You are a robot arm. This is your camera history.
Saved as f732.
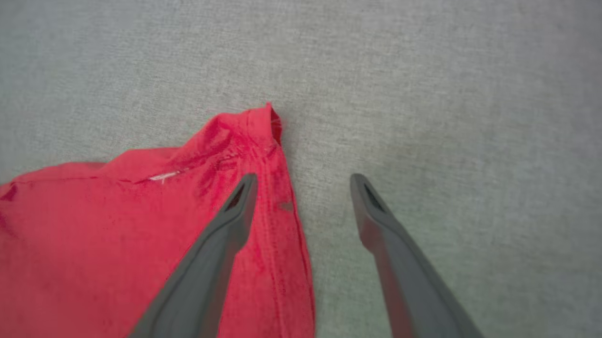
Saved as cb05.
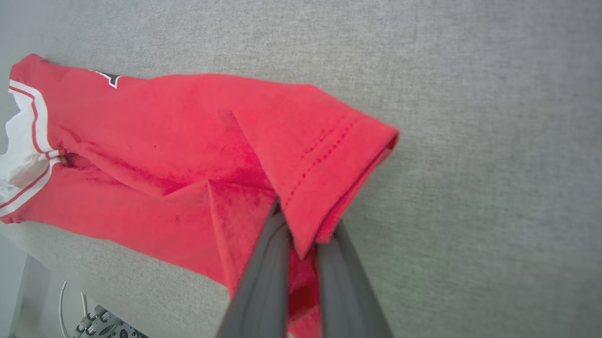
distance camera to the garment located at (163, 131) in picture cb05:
0.171 metres
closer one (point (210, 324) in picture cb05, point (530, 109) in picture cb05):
Point (530, 109) in picture cb05
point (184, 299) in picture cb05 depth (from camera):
0.171 metres
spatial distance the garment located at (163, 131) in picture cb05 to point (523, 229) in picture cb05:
0.226 metres
